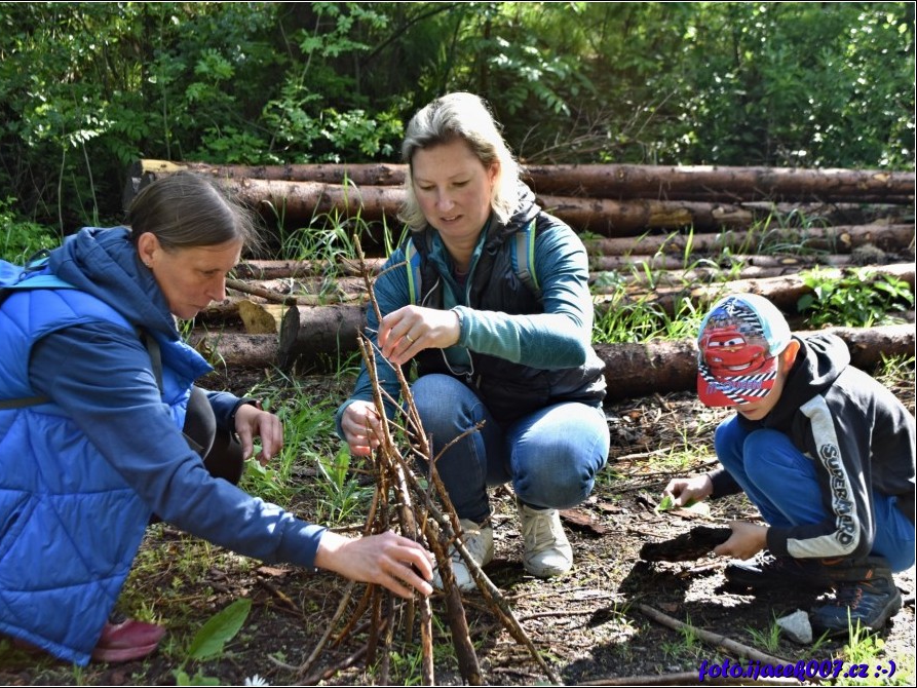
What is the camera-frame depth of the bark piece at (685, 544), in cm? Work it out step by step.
Edges: (642, 560), (732, 530)
True size across the line of sight ≈ 29.0 cm
Size in pixels = √((732 − 642)² + (560 − 530)²) = 95 px
Focal length ≈ 960 px
Distance from the camera = focal length × true size ÷ size in pixels = 960 × 29.0 ÷ 95 = 293.1 cm
